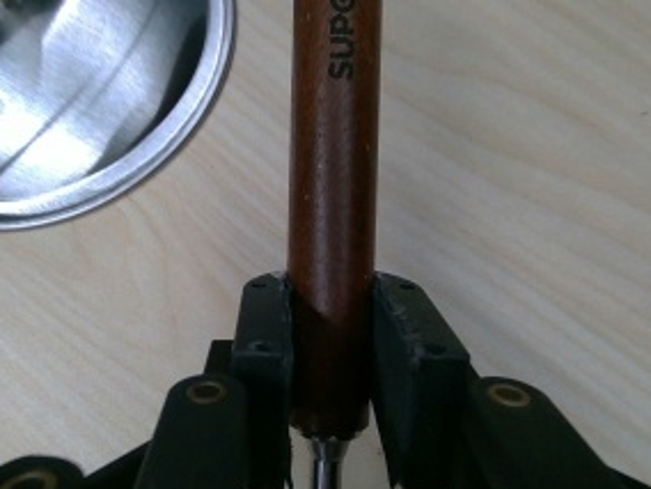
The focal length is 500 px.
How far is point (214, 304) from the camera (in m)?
0.154
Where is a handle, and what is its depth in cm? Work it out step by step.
Pixel: (333, 207)
Edge pixels: (290, 218), (375, 220)
Size in pixels = sqrt((375 - 290)^2 + (220 - 218)^2) = 85 px
True size ≈ 1.5 cm
Depth = focal length * true size / size in pixels = 500 * 1.5 / 85 = 8.8 cm
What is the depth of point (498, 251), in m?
0.152
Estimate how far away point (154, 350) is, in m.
0.152
